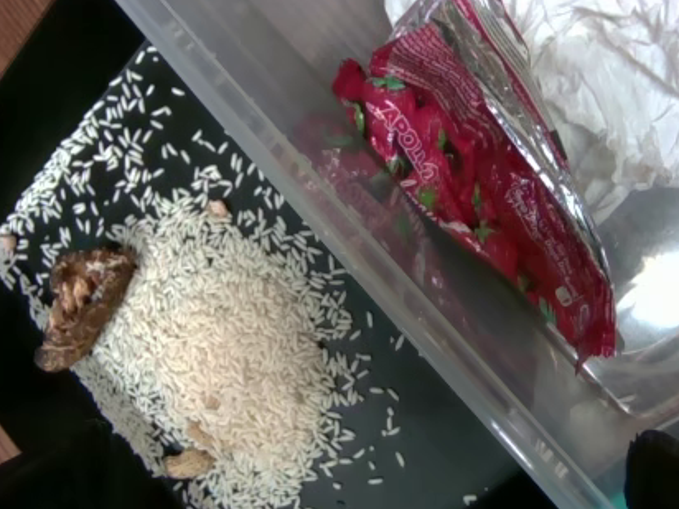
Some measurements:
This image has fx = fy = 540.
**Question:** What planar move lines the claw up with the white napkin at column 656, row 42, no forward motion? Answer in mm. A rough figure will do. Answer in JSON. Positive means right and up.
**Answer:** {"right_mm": 86, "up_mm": 62}

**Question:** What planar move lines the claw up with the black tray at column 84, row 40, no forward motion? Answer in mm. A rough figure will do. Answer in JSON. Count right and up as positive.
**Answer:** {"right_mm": -122, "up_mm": 58}

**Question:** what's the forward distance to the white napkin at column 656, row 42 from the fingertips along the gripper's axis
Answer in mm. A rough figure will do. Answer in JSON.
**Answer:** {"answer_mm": 104}

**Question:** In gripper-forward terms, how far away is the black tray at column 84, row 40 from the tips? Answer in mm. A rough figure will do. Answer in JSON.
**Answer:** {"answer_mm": 173}

